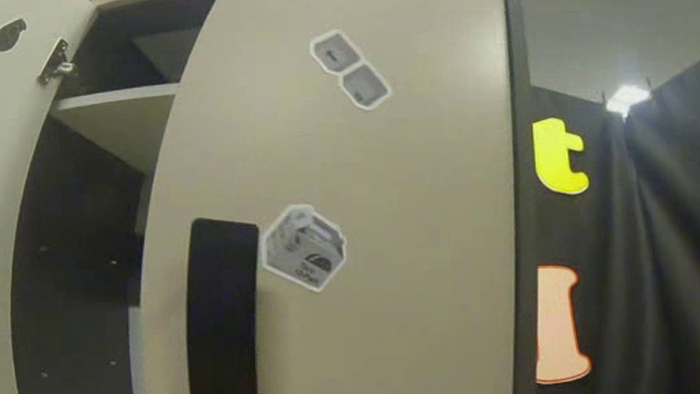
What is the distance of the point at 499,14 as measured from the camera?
1.203 ft

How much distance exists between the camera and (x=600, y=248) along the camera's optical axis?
94.3cm

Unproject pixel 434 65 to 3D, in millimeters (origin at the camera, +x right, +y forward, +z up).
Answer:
(63, 331, 123)

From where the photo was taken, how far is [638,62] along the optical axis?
4.401ft

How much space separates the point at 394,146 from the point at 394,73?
7.1 cm

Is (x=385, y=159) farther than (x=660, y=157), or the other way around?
(x=660, y=157)

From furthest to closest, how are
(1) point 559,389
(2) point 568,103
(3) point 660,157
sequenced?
1. (2) point 568,103
2. (3) point 660,157
3. (1) point 559,389

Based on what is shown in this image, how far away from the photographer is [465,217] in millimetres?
295

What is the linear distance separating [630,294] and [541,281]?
0.890 ft

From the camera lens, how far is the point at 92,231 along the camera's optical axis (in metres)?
0.587

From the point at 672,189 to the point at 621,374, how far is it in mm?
563

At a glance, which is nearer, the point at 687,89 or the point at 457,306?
the point at 457,306

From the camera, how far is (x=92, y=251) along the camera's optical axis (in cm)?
58.3

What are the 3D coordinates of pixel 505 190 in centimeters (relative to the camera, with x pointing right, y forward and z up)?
(11.5, 30.6, 0.7)

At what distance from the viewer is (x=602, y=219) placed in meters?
0.987

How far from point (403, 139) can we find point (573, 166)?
0.932 m

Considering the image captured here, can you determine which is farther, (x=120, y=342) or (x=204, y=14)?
(x=120, y=342)

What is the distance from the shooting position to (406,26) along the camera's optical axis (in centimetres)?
34.0

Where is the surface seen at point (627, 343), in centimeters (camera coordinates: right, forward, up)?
(66.5, 81.8, -38.9)

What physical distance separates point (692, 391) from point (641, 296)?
316mm

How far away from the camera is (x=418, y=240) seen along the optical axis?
0.284 metres

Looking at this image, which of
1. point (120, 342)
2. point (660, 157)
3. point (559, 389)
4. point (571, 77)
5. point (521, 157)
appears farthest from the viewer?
point (571, 77)

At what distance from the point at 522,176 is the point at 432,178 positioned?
0.073 meters
